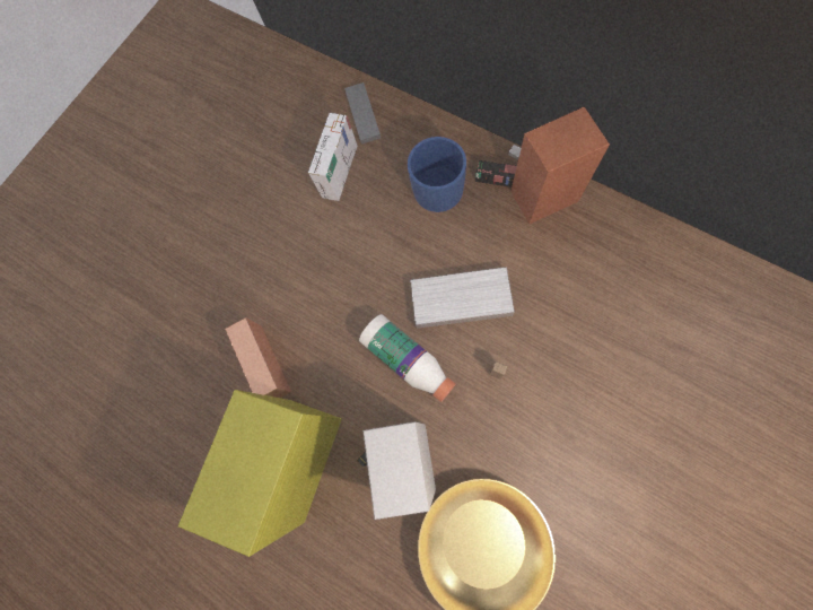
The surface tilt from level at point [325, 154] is 1 degree.
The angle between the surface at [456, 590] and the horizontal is 35 degrees.
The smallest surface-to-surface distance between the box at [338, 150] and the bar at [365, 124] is 0.007 metres.
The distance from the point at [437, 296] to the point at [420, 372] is 0.108 metres.
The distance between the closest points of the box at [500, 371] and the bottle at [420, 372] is 0.046 metres.
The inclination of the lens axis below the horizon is 74 degrees.
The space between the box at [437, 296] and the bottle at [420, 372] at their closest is 0.018 metres.
